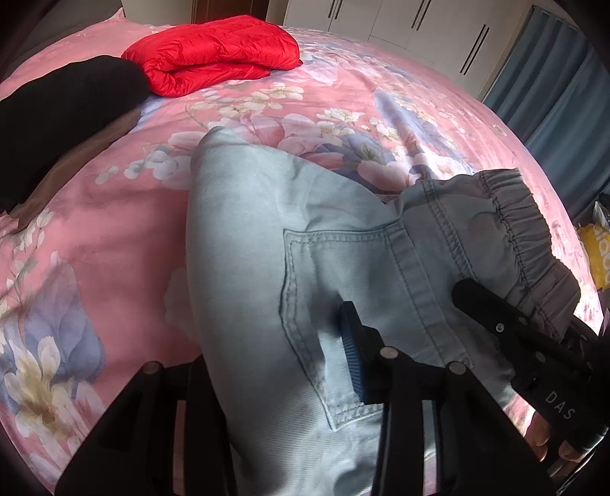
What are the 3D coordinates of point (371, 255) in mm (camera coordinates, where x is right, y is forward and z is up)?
(42, 143, -4)

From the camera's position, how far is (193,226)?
0.093 m

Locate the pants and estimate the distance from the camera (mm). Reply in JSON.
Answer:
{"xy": [266, 247], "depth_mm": 100}

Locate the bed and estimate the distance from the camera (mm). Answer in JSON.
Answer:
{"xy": [113, 236], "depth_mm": 123}

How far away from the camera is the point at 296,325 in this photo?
9.2 cm

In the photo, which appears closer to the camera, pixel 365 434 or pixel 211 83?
pixel 365 434

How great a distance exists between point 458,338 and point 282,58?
38.7 centimetres

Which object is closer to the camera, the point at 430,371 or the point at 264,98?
the point at 430,371

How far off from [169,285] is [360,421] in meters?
0.127

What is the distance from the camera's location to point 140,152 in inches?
6.48

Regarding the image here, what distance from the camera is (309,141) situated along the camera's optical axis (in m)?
0.214

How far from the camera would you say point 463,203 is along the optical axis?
0.136m

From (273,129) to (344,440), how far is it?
10.01 inches

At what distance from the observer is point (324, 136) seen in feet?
0.731

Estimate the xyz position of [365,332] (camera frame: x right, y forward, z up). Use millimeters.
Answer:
(26, 95, -36)

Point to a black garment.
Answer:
[61,113]

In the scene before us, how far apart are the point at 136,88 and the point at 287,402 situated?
30.3 cm

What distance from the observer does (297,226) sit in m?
0.131

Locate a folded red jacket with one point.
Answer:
(213,50)

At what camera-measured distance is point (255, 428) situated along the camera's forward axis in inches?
2.24

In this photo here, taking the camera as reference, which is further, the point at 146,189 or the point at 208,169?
the point at 146,189
